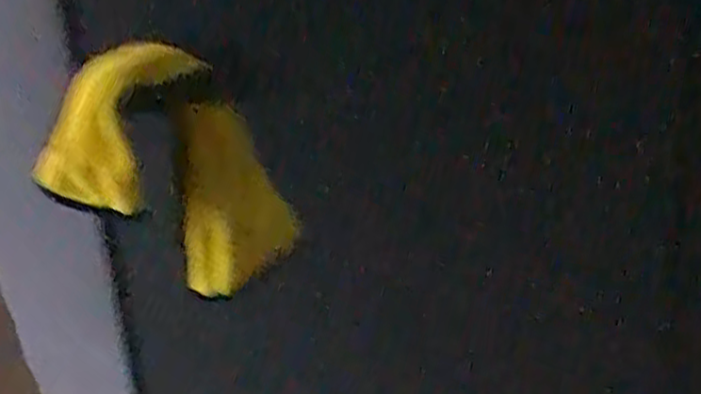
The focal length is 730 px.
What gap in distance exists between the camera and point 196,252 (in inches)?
24.94

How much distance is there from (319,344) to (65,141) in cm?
26.5

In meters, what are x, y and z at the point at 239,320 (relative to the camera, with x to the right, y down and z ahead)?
(-0.097, 0.108, 0.645)

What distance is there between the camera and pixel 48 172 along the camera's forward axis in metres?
0.607

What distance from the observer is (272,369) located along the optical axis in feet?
2.130

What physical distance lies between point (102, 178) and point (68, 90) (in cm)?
7.6

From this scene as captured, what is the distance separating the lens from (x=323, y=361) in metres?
0.611

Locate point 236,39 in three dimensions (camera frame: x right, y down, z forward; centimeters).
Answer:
(-7.1, -9.8, 45.6)

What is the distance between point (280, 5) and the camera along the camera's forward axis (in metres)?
0.390

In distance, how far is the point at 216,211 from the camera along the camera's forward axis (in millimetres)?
594

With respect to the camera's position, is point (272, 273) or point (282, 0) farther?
point (272, 273)

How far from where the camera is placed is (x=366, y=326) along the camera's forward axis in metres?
0.557

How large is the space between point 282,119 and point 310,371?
0.860 ft

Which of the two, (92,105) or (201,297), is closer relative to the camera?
(92,105)

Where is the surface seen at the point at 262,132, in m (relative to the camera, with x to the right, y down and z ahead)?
(-0.058, -0.043, 0.488)

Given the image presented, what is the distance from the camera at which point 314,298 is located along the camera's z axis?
579 mm

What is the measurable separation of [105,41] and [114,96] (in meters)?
0.043

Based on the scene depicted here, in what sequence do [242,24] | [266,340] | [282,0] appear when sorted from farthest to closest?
[266,340], [242,24], [282,0]

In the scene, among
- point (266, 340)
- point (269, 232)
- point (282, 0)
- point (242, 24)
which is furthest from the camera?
point (266, 340)

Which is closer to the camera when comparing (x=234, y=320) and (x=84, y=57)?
(x=84, y=57)

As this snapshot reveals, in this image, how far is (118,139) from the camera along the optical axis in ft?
1.886

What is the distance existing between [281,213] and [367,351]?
13.1 centimetres

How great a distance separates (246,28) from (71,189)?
252 millimetres
